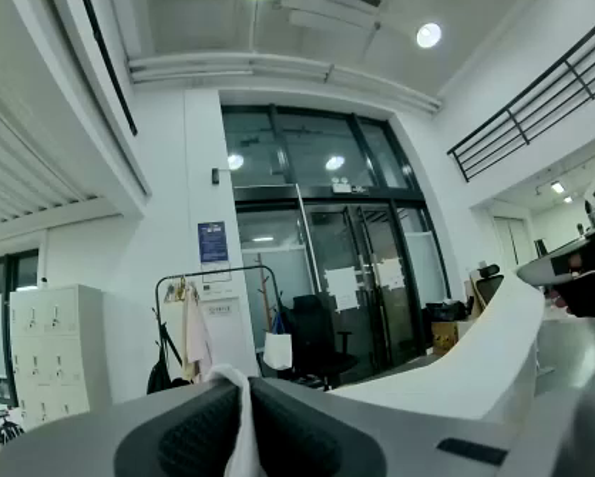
Q: depth from camera for the spot at pixel 272,167
A: Roughly 3.39 m.
Q: What depth would a depth sensor at the camera report for the spot at pixel 106,116?
A: Roughly 1.09 m.
Q: Does the spot at pixel 90,276 lie farther from the camera than the spot at pixel 164,127?
A: No.
Q: Tell me whether the spot at pixel 228,194 is closer to the camera than the spot at pixel 208,262.
A: No.
Q: How far is the spot at pixel 90,276 to the spot at pixel 47,210?
A: Roughly 1.13 m.
Q: Need depth of the spot at pixel 47,210 from the camera.
A: Roughly 1.54 m.
